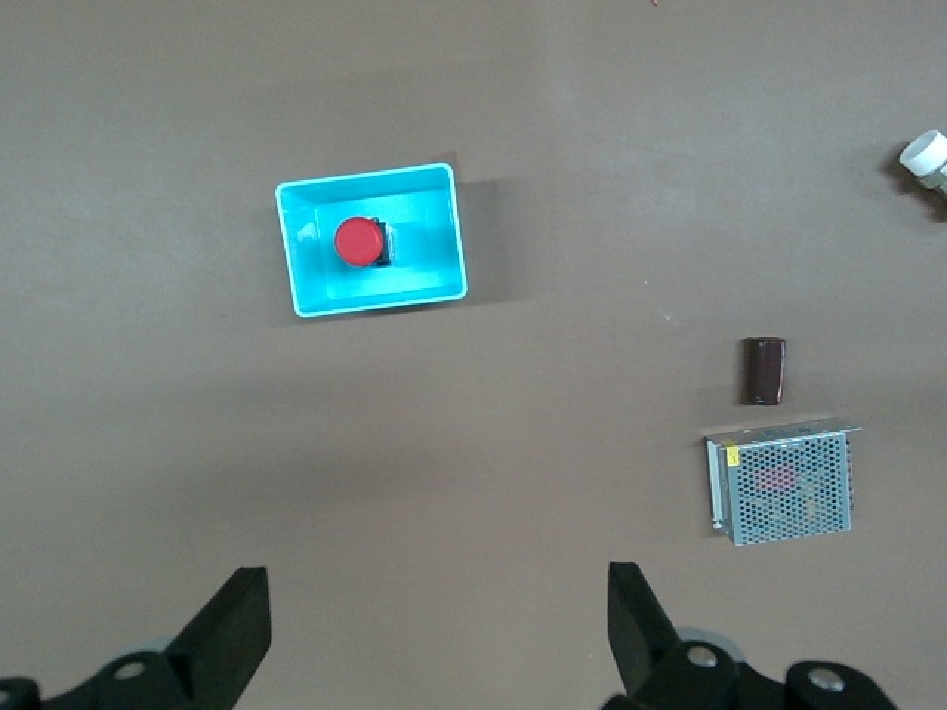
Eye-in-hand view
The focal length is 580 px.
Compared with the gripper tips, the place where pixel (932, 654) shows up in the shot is lower.
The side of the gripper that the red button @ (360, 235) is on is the left.
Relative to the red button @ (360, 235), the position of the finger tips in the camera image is lower.
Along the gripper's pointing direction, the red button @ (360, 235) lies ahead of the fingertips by 30cm.
